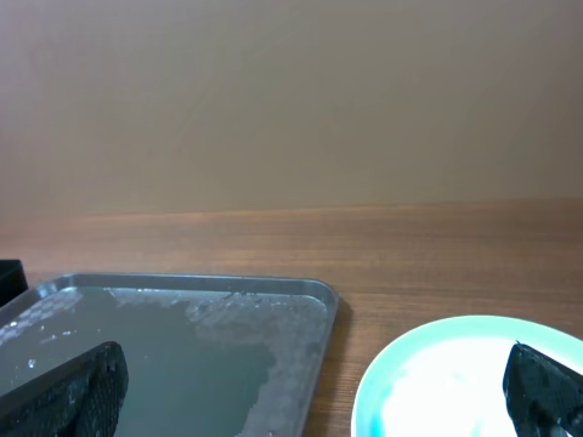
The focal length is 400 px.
[INFO] the spot at [85, 182] camera range: 748 mm
[INFO] nearer of the spot at [137, 410] and the spot at [454, 35]: the spot at [137, 410]
[INFO] distance between the spot at [374, 414] and the spot at [151, 107]: 559 mm
